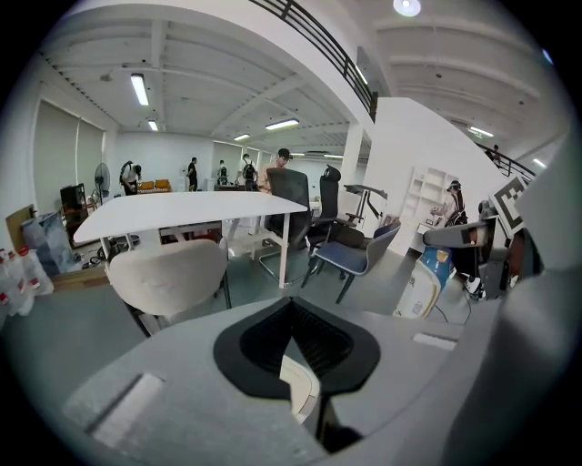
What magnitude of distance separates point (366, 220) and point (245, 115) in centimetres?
394.0

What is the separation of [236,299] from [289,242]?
0.612m

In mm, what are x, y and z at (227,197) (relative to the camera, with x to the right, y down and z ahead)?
(-397, -208, 832)

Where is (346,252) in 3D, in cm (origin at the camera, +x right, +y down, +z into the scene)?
(47.8, 18.7, 109.0)

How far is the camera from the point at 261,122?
345.4 centimetres

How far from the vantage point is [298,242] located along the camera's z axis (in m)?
1.069

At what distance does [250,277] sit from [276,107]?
3.544 meters

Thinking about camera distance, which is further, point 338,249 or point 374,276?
point 374,276

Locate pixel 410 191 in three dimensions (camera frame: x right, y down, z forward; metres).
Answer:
(2.589, -0.827, 2.328)

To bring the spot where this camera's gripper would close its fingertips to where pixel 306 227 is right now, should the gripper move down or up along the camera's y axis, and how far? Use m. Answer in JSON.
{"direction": "up", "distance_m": 0.070}

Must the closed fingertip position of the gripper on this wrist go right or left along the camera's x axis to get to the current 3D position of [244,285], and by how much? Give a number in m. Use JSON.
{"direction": "left", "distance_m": 0.401}

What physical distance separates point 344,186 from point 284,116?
8.406ft

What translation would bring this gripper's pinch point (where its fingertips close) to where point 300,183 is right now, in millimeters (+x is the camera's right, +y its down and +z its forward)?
(64, -359, 759)

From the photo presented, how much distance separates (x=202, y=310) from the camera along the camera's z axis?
78.7 cm

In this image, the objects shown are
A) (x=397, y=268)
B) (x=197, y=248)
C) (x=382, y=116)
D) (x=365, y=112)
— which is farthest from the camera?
(x=382, y=116)

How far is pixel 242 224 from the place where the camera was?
3.108 metres

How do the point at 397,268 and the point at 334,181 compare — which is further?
the point at 397,268

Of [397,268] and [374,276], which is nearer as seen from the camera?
[374,276]

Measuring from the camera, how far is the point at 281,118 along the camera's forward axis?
314.5 cm

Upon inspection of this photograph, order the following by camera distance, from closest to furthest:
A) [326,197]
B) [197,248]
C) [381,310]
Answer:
[197,248] < [381,310] < [326,197]

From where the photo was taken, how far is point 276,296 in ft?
3.493

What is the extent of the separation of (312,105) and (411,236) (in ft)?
10.794

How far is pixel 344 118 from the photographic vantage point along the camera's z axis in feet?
8.428

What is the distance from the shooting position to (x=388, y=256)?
83.94 inches

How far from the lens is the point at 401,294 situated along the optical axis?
1.221m

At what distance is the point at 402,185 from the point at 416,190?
32.7cm

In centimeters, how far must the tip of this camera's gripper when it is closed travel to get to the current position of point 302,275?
134.5
